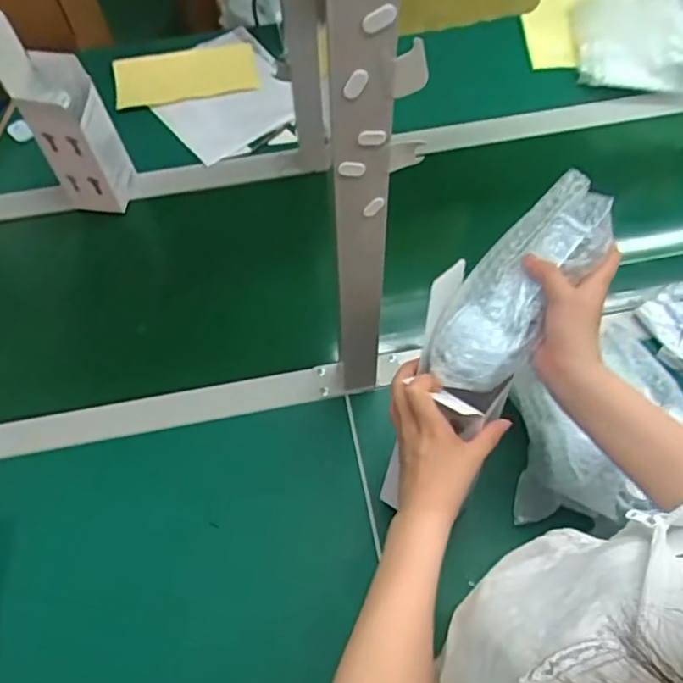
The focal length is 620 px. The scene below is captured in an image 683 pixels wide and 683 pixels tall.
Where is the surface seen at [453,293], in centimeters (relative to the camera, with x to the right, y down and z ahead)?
(9.4, -4.0, 52.4)

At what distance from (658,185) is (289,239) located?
614mm

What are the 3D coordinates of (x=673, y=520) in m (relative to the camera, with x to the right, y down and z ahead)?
(0.160, 0.087, 0.301)

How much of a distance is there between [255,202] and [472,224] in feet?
1.078

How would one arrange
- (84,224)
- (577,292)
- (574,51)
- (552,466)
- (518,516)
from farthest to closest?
(574,51), (84,224), (518,516), (552,466), (577,292)

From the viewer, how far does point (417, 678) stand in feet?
1.385

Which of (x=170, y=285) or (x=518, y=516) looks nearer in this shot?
(x=518, y=516)

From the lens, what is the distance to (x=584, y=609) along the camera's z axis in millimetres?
245

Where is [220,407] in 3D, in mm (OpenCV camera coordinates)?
(-137, 75, 708)

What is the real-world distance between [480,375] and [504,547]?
229mm

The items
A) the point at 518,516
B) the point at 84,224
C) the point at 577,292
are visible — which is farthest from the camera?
the point at 84,224

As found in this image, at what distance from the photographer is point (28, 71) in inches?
27.64

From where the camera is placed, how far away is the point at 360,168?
40.4 centimetres

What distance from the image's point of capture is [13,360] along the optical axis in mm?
790

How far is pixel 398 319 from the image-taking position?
39.81 inches

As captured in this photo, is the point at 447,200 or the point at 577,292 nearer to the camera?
the point at 577,292

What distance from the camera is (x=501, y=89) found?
1084mm

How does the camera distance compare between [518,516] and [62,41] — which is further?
[62,41]

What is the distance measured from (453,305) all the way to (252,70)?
25.90 inches

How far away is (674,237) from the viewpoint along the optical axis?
129.4 centimetres

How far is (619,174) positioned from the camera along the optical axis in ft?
3.238

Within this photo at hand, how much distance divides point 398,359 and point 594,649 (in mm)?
527

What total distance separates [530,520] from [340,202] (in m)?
0.390
